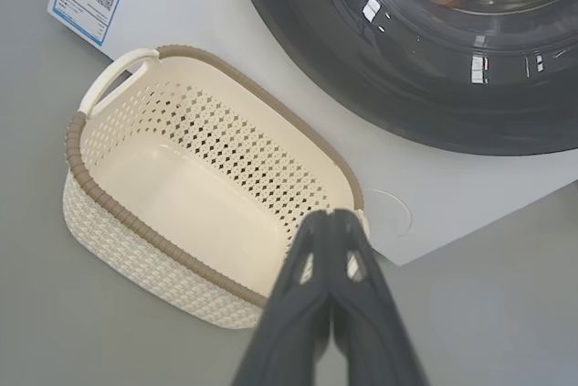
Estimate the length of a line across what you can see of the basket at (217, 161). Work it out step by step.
True size ≈ 23.1 cm
Edges: (129, 279), (268, 94)
Apparent size = √((268 - 129)² + (279 - 94)²) = 231 px
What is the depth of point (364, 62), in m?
0.417
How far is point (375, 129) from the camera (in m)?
0.504
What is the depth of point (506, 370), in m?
0.721
